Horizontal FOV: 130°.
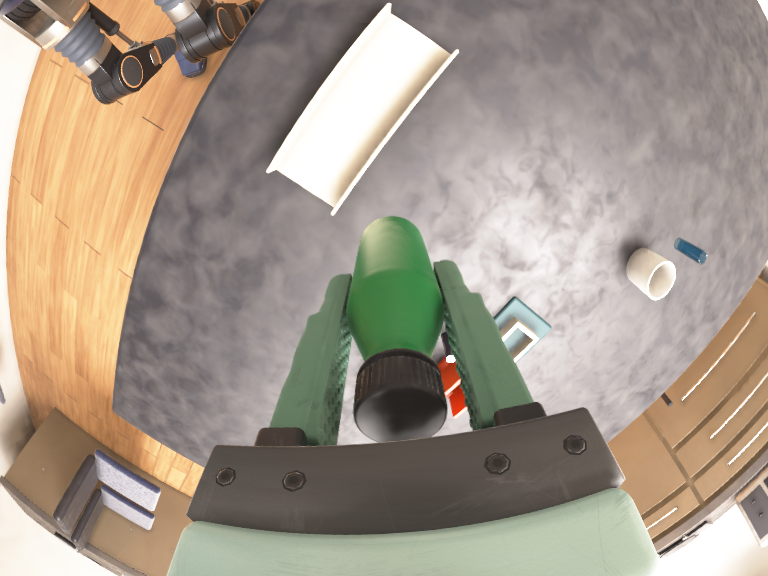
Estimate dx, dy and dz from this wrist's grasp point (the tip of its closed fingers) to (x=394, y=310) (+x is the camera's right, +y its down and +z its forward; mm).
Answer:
(-2, 10, -56)

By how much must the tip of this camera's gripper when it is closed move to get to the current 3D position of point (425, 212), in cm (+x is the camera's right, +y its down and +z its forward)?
(4.3, -8.5, 21.5)

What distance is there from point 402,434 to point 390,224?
12.1 cm

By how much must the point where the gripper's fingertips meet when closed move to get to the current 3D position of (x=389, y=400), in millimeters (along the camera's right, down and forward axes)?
(-4, 32, -85)

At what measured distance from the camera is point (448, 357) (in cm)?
41.3

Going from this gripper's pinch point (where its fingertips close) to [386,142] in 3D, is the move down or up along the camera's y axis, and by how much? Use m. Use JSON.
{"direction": "up", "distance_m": 0.157}

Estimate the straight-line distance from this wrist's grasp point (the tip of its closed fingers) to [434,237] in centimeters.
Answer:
24.2

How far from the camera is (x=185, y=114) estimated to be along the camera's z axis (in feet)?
3.16

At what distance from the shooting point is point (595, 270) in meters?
0.42

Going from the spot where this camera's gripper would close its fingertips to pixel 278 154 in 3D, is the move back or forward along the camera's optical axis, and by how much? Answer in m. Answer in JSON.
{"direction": "forward", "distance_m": 0.151}

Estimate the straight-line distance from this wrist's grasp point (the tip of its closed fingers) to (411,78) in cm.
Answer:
26.4

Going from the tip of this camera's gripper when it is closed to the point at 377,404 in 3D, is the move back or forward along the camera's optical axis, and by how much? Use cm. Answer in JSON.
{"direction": "back", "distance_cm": 8.4}

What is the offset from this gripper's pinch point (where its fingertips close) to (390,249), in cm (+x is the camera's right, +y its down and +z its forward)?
(-0.2, -1.4, -2.1)

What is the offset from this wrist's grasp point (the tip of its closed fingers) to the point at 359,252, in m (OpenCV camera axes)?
(-0.018, -0.015, 0.003)

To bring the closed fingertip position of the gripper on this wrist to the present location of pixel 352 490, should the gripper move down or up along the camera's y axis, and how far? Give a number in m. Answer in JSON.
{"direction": "down", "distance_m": 0.038}

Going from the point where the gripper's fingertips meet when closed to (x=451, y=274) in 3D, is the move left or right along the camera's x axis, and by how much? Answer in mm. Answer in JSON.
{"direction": "right", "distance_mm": 24}

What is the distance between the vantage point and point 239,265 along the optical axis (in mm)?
411

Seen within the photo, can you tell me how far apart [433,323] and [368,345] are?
25 mm

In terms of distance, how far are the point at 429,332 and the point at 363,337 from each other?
0.073 feet

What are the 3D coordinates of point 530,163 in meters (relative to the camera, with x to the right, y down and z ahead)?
(0.173, -0.147, 0.354)
